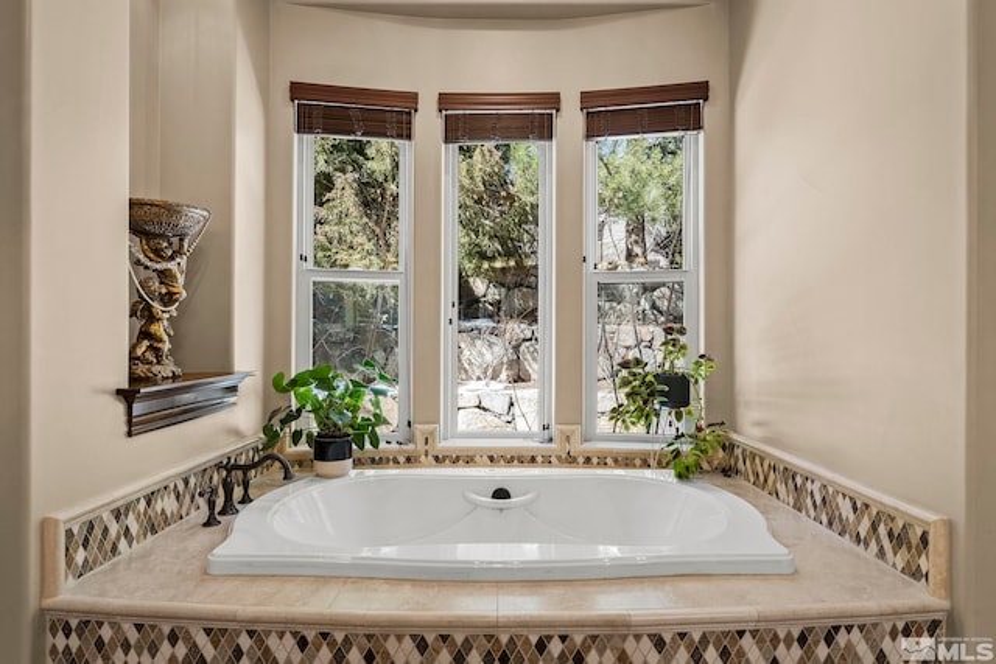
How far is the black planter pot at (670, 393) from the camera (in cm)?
237.5
